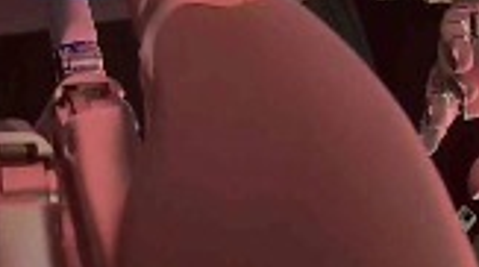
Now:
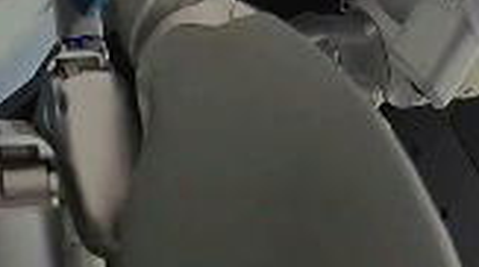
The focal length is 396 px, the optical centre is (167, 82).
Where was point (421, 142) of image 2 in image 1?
out of view
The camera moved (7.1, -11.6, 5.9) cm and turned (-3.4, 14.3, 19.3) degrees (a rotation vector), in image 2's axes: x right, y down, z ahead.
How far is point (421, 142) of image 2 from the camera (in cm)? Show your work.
Same point in image 1: out of view, so can't triangulate
Estimated depth ≈ 226.0 cm
